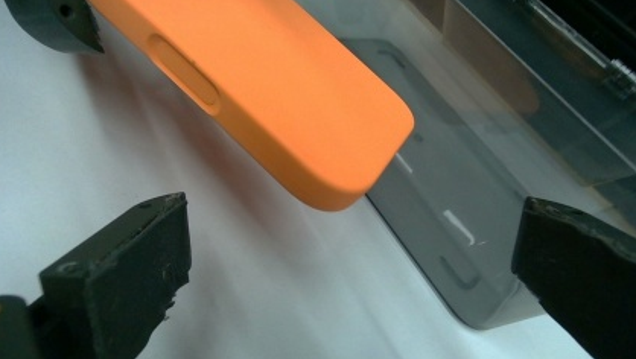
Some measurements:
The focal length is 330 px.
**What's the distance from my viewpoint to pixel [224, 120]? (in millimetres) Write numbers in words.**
ninety-two millimetres

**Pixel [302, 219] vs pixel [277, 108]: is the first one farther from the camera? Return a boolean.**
true

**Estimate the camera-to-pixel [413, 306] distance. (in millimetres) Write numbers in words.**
one hundred fifty-seven millimetres

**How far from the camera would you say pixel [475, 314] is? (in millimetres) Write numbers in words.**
one hundred seventy millimetres

